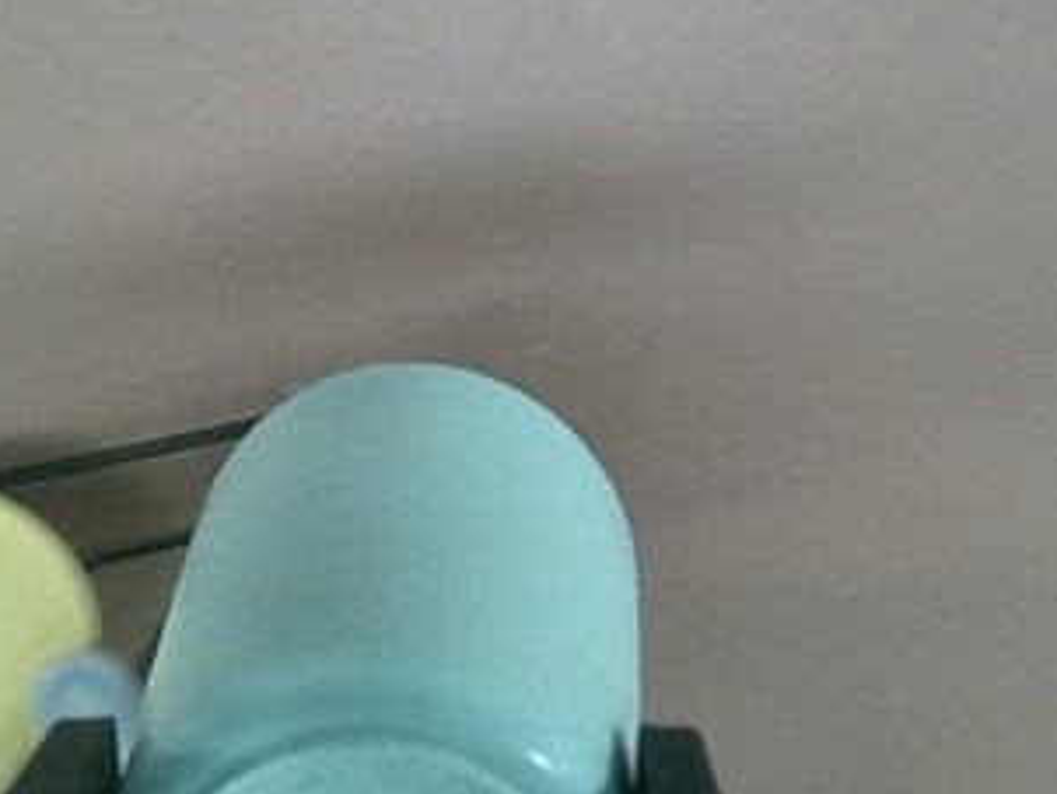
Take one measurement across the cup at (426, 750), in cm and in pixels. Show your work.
True size ≈ 5.3 cm
Opposite edges: (142, 738), (635, 760)
Apparent size = √((635 − 142)² + (760 − 738)²) = 493 px
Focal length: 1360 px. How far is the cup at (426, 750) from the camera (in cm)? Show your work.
Depth = focal length × true size ÷ apparent size = 1360 × 5.3 ÷ 493 = 14.6 cm
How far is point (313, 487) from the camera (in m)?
0.178
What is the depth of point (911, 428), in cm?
39.5
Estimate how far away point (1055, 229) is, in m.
0.383
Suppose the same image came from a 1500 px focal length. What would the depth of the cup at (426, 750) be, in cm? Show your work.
Depth = focal length × true size ÷ apparent size = 1500 × 5.3 ÷ 493 = 16.1 cm
